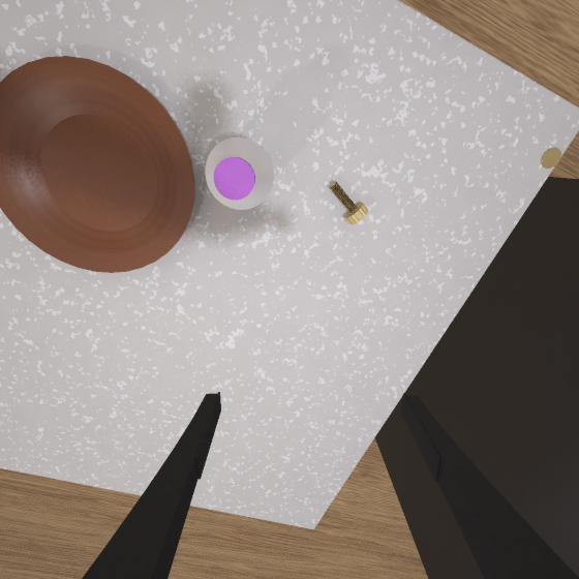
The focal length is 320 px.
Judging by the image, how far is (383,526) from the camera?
188.6cm

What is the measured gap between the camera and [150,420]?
536 mm

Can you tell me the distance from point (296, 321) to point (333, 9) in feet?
1.222

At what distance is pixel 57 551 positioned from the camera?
1.788m

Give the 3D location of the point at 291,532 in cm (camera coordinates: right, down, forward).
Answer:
(0.9, 140.8, 185.4)

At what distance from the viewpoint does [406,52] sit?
357mm

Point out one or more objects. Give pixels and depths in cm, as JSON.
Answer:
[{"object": "plate", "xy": [91, 165], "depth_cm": 37.8}, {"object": "coin", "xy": [550, 157], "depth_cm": 40.9}, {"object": "bottle", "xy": [239, 173], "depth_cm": 23.4}, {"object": "bolt", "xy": [349, 205], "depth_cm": 39.9}]

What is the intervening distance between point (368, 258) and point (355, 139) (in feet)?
0.510

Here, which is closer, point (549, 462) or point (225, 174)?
point (225, 174)

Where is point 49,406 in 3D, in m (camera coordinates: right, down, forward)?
(-0.384, 0.187, 0.512)

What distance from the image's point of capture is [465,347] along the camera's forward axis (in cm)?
80.7

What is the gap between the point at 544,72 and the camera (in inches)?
40.40

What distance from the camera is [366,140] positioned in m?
0.390

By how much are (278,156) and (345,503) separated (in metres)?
1.965

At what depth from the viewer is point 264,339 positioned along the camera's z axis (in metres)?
0.489

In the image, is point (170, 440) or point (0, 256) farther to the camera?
point (170, 440)

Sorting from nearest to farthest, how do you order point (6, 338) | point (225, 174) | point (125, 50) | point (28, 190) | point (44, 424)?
1. point (225, 174)
2. point (125, 50)
3. point (28, 190)
4. point (6, 338)
5. point (44, 424)

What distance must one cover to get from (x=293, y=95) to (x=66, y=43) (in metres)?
0.242
